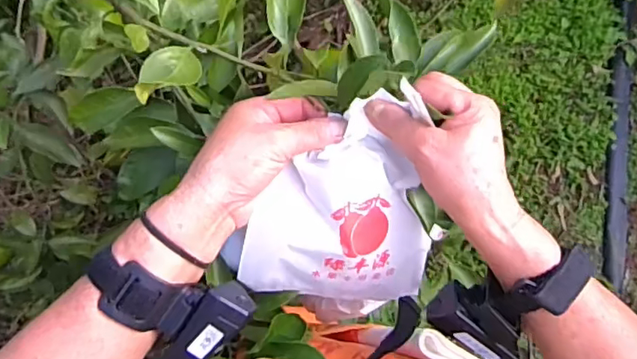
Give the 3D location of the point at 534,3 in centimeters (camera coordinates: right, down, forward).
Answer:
(59.5, -48.4, 153.1)

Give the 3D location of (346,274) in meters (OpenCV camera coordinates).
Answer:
(0.022, 0.072, 0.427)

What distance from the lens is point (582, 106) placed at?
4.827 ft

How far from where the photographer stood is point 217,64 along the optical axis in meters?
0.421

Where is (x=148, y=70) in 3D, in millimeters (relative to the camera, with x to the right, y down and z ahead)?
(-110, -71, 378)

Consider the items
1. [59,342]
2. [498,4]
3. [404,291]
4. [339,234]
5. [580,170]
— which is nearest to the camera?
[59,342]

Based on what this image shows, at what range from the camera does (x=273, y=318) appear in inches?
16.85

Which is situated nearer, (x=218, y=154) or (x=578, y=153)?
(x=218, y=154)

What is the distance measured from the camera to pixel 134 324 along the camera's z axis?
0.359 m

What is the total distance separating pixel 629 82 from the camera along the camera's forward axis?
4.821ft

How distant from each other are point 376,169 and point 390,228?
0.050m

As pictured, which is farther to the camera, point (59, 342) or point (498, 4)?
point (498, 4)

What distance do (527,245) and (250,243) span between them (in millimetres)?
193

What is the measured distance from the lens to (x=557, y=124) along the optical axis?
4.801 ft

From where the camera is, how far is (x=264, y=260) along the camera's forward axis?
1.382 ft

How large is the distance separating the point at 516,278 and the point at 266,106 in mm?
204

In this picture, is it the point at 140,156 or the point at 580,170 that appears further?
the point at 580,170

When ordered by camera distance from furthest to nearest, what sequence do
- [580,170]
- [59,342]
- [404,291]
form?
[580,170] → [404,291] → [59,342]

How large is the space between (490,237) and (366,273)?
0.108 m

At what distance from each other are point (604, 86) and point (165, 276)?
4.737ft

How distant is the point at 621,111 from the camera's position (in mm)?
1460

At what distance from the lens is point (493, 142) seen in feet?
1.169

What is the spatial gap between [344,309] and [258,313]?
0.497 feet
